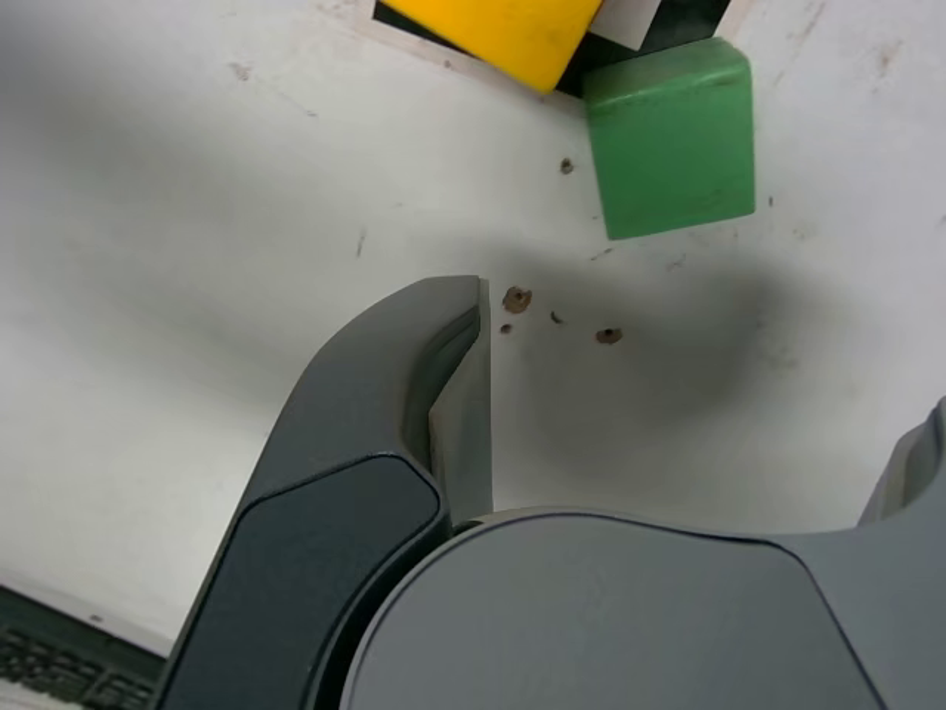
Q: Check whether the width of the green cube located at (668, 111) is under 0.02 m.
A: no
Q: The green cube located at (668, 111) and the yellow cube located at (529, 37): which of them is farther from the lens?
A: green cube
